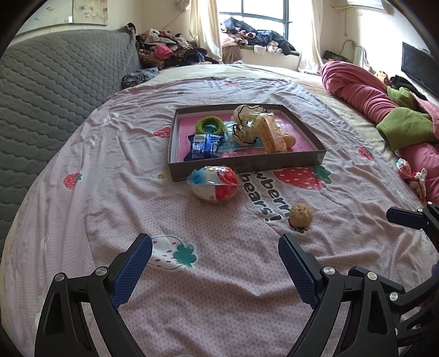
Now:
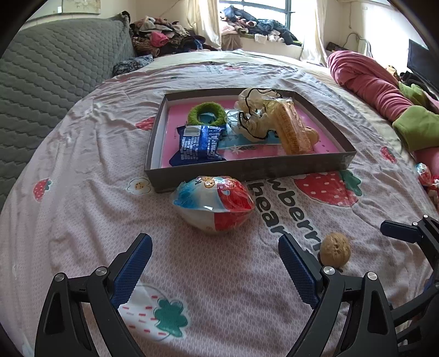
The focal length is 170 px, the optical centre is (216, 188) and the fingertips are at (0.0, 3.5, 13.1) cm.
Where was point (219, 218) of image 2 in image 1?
[218, 190]
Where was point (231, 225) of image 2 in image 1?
[225, 195]
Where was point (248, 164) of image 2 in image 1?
[240, 161]
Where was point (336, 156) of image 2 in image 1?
[307, 153]
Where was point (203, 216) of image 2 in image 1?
[208, 189]
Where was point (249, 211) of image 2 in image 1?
[237, 186]
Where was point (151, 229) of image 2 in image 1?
[172, 203]
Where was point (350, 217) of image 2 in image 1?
[317, 196]
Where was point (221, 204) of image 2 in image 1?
[219, 180]
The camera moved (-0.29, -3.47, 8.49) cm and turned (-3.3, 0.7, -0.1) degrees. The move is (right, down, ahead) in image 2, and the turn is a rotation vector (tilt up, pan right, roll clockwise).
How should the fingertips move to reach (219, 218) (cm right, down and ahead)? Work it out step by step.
Same point in image 1: (218, 190)
Lens distortion: small
Without the rotation = (218, 190) rotated by (3.3, -0.7, 0.1) degrees = (216, 180)
Shift in y = 180 − 218 = -38 px
Pixels from centre = 180 − 188 = -8 px
Depth = (focal length × move down − pixels from centre × move ahead) / shift = (170 × (-3.47) − (-8) × 8.49) / (-38) = (-589.9 − (-67.92)) / (-38) = -521.98 / (-38) = 13.7 cm
Right of the camera = (x − centre x) × depth / focal length = (219 − 216) × 13.7 / 170 = 0.2 cm
Down from the camera = (y − centre y) × depth / focal length = (218 − 188) × 13.7 / 170 = 2.4 cm
Offset = (right, down, depth) − fingertips = (0.2, 2.4, 13.7) − (0.0, 3.5, 13.1) = (0.2, -1.1, 0.6) cm
Would closing now pinch that exact spot? maybe
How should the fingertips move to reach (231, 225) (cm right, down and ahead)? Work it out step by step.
Same point in image 1: (225, 195)
Lens distortion: small
Without the rotation = (225, 195) rotated by (3.3, -0.7, 0.1) degrees = (223, 185)
Shift in y = 185 − 225 = -40 px
Pixels from centre = 185 − 188 = -3 px
Depth = (focal length × move down − pixels from centre × move ahead) / shift = (170 × (-3.47) − (-3) × 8.49) / (-40) = (-589.9 − (-25.47)) / (-40) = -564.43 / (-40) = 14.1 cm
Right of the camera = (x − centre x) × depth / focal length = (231 − 216) × 14.1 / 170 = 1.2 cm
Down from the camera = (y − centre y) × depth / focal length = (225 − 188) × 14.1 / 170 = 3.1 cm
Offset = (right, down, depth) − fingertips = (1.2, 3.1, 14.1) − (0.0, 3.5, 13.1) = (1.2, -0.4, 1.0) cm
Would closing now pinch that exact spot? maybe
